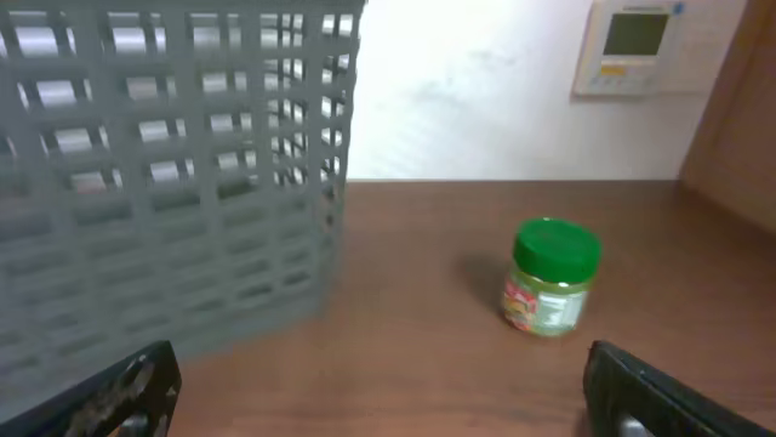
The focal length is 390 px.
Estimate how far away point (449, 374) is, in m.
0.306
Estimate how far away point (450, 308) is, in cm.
37.2
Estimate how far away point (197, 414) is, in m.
0.270
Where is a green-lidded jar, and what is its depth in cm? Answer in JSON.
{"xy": [555, 254], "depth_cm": 30.5}
